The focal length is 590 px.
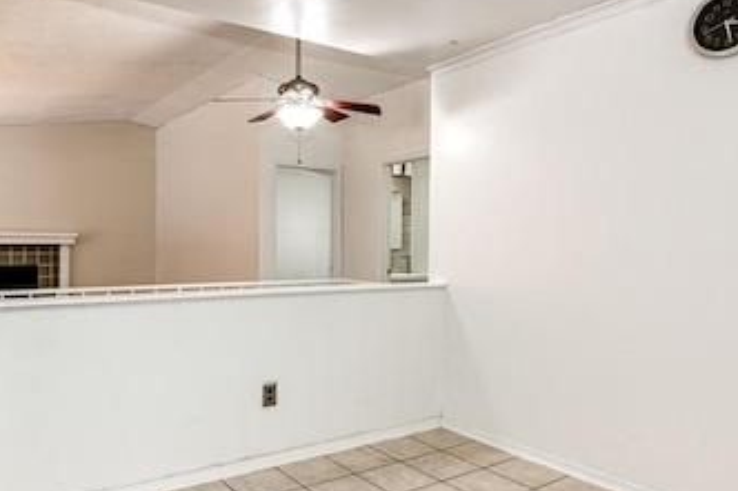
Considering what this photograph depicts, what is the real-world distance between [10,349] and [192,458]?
0.99m

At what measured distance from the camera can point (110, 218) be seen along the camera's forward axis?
7.70 meters

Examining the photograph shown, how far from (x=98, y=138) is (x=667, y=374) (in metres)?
7.19

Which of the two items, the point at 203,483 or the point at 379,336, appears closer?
the point at 203,483

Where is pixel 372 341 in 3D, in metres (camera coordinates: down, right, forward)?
(0.56, 0.00, 3.45)

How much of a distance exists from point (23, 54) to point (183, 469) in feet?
11.1

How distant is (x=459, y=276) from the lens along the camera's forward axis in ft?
12.1

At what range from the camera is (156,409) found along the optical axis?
2.66m

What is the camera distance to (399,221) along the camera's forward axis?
237 inches

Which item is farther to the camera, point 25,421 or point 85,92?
point 85,92

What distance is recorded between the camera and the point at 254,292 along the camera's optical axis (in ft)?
9.77

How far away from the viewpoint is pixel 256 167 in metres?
5.71

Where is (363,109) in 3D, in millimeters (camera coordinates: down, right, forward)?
(-837, -55, 3732)

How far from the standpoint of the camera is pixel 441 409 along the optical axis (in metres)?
3.78

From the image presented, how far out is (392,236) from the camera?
19.4 feet

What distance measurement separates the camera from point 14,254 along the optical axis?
7.00m

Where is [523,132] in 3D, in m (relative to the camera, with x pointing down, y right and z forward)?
(-0.61, 0.82, 3.34)

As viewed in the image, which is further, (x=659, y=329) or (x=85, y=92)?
(x=85, y=92)

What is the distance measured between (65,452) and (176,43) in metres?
3.06

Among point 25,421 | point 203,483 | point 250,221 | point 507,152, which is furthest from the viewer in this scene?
point 250,221

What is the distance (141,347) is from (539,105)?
237 centimetres

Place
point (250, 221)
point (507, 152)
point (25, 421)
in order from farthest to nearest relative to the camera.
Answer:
point (250, 221) → point (507, 152) → point (25, 421)

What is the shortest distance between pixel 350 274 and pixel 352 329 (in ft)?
9.45
